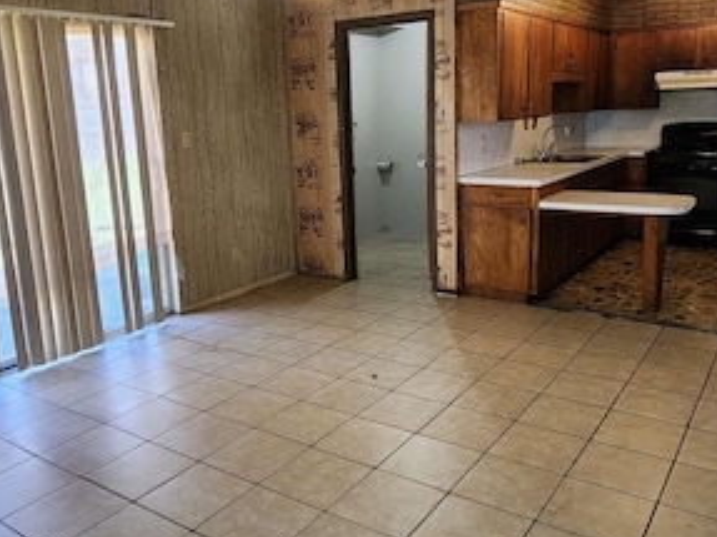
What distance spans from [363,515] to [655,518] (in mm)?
1053

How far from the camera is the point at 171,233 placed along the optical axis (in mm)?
4927

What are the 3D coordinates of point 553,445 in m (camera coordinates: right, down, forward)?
(0.85, 0.77, 2.93)

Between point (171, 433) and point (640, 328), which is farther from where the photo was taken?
point (640, 328)

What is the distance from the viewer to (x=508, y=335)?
4310 mm

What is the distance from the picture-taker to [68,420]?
338cm

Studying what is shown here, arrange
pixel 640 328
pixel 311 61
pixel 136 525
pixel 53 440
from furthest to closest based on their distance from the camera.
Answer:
1. pixel 311 61
2. pixel 640 328
3. pixel 53 440
4. pixel 136 525

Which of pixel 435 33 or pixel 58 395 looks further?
pixel 435 33

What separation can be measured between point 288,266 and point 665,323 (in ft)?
10.3

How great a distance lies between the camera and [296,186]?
5.89 metres

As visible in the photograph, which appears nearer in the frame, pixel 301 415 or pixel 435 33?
pixel 301 415

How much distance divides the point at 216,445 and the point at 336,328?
1.67 m

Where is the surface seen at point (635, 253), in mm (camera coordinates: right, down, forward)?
(2597, -142, 6291)

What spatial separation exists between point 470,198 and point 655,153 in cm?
274

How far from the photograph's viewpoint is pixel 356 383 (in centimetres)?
369

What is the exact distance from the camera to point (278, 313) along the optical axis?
498 cm

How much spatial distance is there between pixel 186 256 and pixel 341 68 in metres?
1.94

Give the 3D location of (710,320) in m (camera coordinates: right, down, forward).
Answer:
(2.30, 0.34, 4.40)

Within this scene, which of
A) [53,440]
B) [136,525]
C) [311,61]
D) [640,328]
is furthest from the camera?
[311,61]

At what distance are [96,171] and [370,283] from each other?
2367 millimetres

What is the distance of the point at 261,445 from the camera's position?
3048 millimetres

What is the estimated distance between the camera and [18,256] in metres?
3.91

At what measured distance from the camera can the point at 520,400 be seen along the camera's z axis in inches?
133
